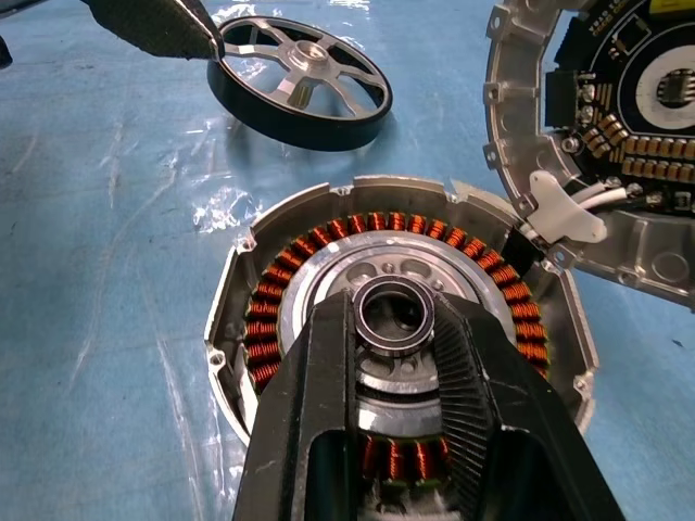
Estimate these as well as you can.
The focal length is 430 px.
I need to know which of the surface at x=478, y=292 and the surface at x=468, y=345 is farther from the camera.
Answer: The surface at x=478, y=292, it's more distant.
Please determine whether the surface at x=611, y=344 is closer to the camera than the surface at x=103, y=178.
Answer: Yes
Estimate the camera's range to the surface at x=512, y=288. (in inches)
Answer: It's 4.6 inches away.
What's the length of the vector from the surface at x=512, y=288 to the surface at x=523, y=59? (in inches)
Answer: They're about 2.3 inches apart.
Is the surface at x=291, y=217 out past 10 inches from the camera?
Answer: No
How far is the surface at x=611, y=344 away from the surface at x=478, y=292? (in inches)
Answer: 2.4 inches or so.
Depth reading at the surface at x=523, y=59? (in inches)
Answer: The depth is 4.2 inches.
